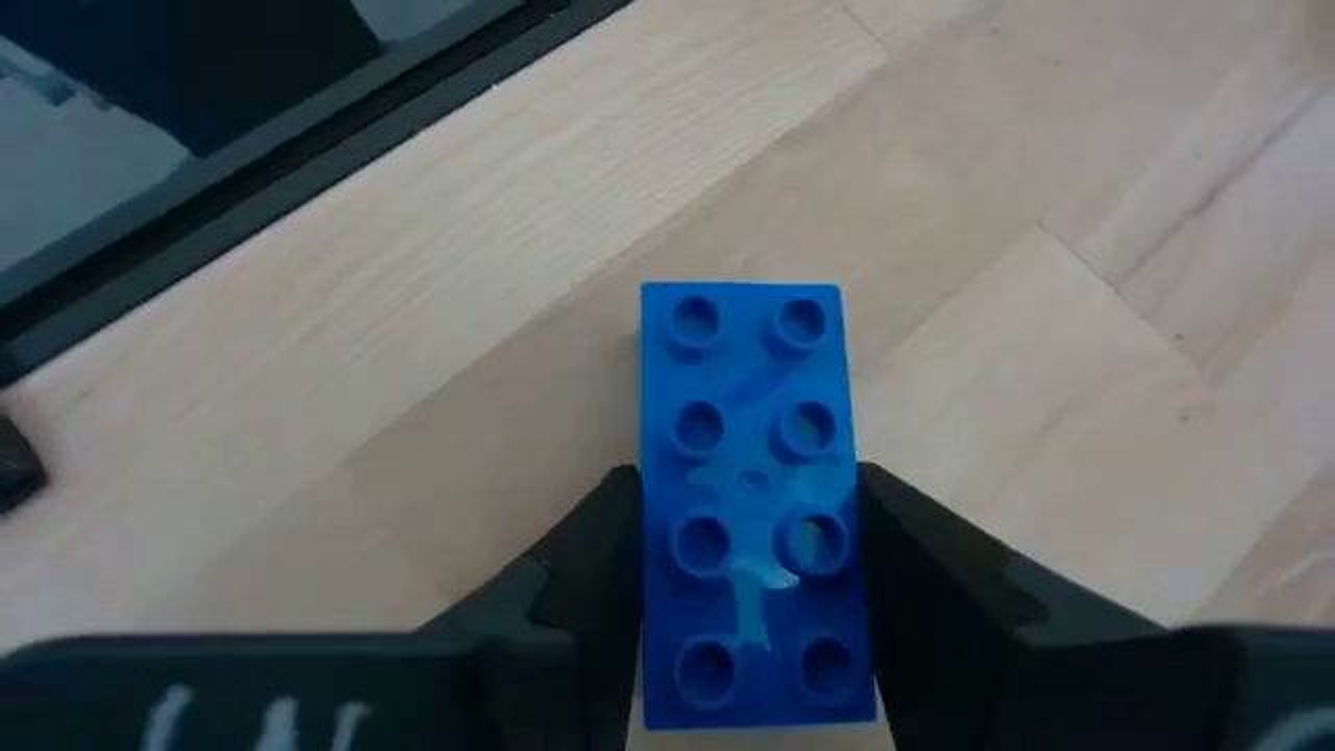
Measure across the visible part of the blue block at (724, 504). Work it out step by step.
True size ≈ 3.0 cm
Edges: (644, 506), (859, 502)
Size in pixels = √((859 − 644)² + (506 − 502)²) = 215 px
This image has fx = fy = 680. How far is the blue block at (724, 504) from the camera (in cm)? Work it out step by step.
Distance from the camera = focal length × true size ÷ size in pixels = 680 × 3.0 ÷ 215 = 9.5 cm
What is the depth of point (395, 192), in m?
0.128
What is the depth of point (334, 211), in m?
0.126
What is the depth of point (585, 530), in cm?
8.1
